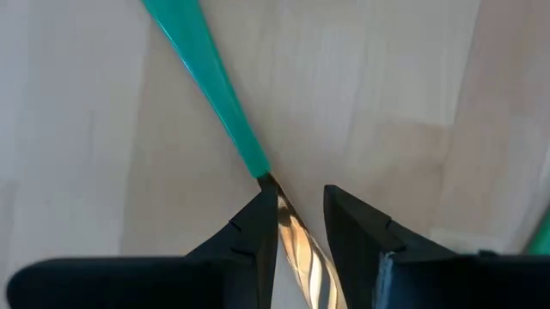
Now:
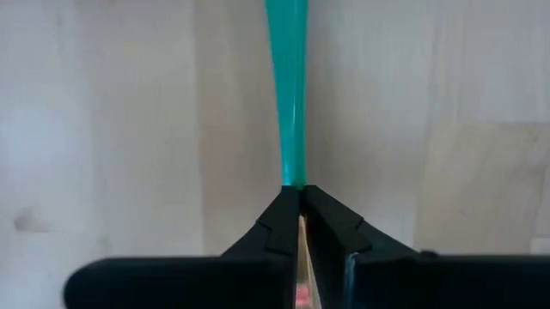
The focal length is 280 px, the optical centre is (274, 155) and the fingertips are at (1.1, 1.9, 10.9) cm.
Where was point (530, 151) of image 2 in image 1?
[434, 149]
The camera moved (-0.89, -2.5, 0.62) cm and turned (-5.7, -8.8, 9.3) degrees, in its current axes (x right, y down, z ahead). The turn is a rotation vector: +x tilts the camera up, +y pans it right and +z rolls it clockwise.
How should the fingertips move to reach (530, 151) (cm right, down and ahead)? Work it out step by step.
In image 1: (434, 149)
Lens distortion: small
Corrected for the turn = (434, 149) rotated by (5.7, 8.8, -9.3) degrees = (493, 86)
Shift in y = 86 − 151 = -65 px
Pixels from centre = 86 − 155 = -69 px
Depth = (focal length × move down − pixels from centre × move ahead) / shift = (280 × (-2.5) − (-69) × 0.62) / (-65) = (-700 − (-42.78)) / (-65) = -657.22 / (-65) = 10.1 cm
Right of the camera = (x − centre x) × depth / focal length = (530 − 274) × 10.1 / 280 = 9.2 cm
Down from the camera = (y − centre y) × depth / focal length = (151 − 155) × 10.1 / 280 = -0.1 cm
From the fingertips = (right, down, depth) − fingertips = (9.2, -0.1, 10.1) − (1.1, 1.9, 10.9) = (8.1, -2.0, -0.8) cm
Between the fingers? no
